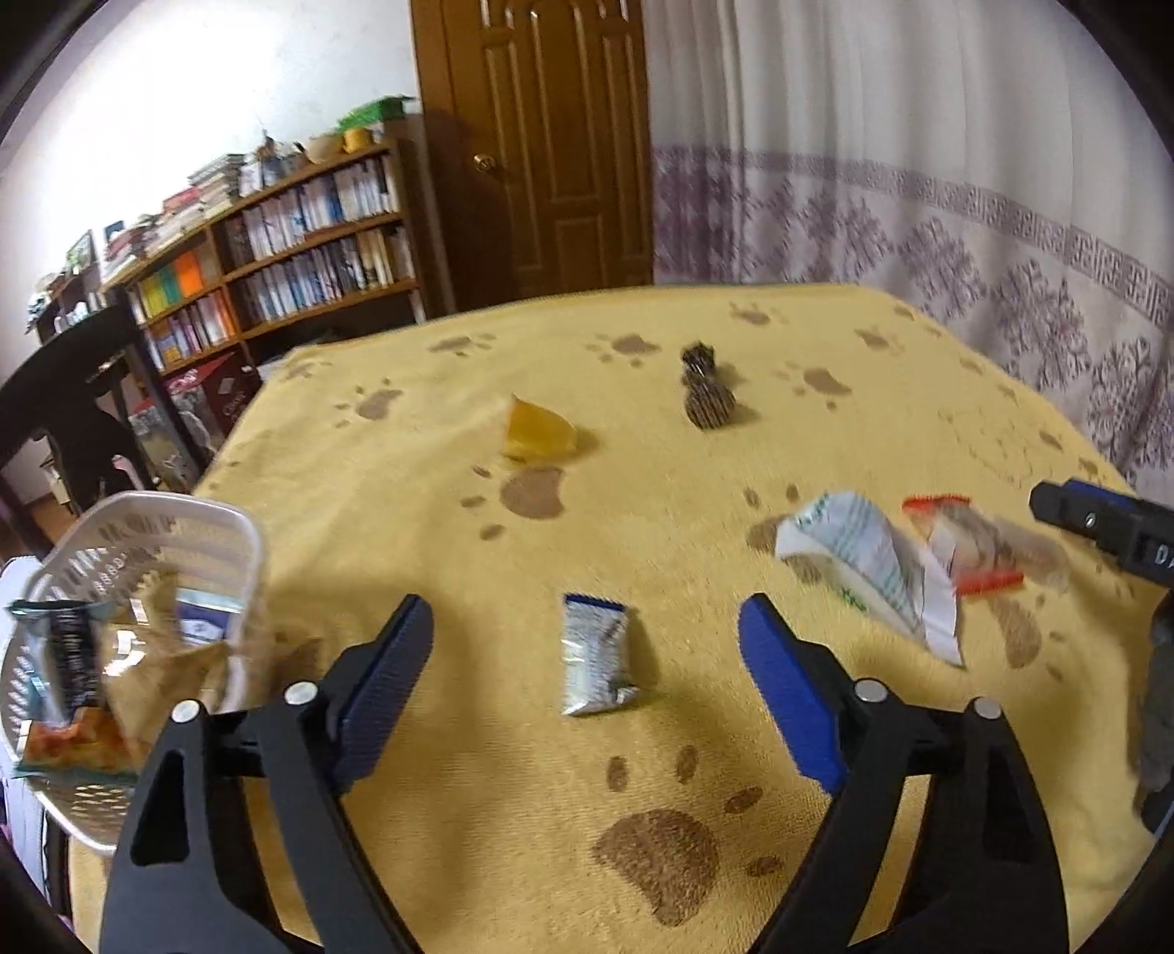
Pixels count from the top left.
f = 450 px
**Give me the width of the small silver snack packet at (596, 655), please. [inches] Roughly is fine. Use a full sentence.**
For the small silver snack packet at (596, 655), the width is 1 inch.

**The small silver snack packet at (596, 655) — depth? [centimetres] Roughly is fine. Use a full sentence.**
The camera is separated from the small silver snack packet at (596, 655) by 16 centimetres.

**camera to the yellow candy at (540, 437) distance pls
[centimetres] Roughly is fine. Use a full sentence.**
From where the picture was taken, the yellow candy at (540, 437) is about 26 centimetres away.

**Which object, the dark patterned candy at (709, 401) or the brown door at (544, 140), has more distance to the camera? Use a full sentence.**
Checking the dark patterned candy at (709, 401) against the brown door at (544, 140), the farther from the camera turns out to be the brown door.

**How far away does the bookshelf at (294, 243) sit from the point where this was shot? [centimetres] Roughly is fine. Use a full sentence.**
The z-distance from the camera to the bookshelf at (294, 243) is 122 centimetres.

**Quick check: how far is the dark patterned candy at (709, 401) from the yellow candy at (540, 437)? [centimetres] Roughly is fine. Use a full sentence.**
The distance from the dark patterned candy at (709, 401) to the yellow candy at (540, 437) is 11 centimetres.

